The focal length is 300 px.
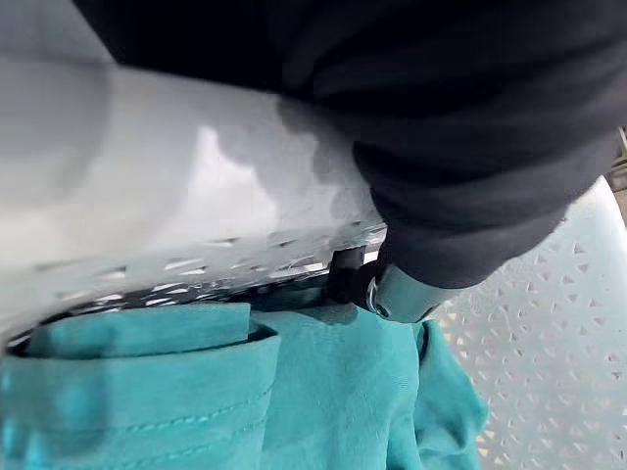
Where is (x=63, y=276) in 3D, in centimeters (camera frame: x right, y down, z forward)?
(-4.3, 0.5, 4.9)

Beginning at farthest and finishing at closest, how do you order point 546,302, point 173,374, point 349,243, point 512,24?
1. point 546,302
2. point 349,243
3. point 173,374
4. point 512,24

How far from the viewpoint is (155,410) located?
7.7 centimetres

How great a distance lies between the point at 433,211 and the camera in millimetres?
64

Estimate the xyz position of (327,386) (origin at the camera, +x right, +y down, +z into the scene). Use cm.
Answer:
(0.2, 5.9, 12.4)

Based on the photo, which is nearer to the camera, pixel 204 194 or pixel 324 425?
pixel 204 194

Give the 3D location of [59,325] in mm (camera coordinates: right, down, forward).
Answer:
(-65, 20, 73)

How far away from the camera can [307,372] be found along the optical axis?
0.121 metres

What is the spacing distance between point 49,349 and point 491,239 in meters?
0.110

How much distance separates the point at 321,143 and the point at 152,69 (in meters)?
0.043

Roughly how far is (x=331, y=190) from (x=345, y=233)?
0.064 ft

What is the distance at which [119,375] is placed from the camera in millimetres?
73

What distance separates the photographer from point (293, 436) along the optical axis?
0.113 m

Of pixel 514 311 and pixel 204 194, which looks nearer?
pixel 204 194

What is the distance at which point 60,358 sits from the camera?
2.84 inches

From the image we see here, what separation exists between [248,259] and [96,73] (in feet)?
0.161

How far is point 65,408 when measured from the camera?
0.071m

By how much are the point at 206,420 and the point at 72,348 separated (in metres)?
0.039

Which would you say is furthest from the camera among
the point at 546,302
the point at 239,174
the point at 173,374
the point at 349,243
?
the point at 546,302

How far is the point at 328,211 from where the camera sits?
2.97 inches

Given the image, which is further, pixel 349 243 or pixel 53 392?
pixel 349 243

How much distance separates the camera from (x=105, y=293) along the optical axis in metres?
0.070
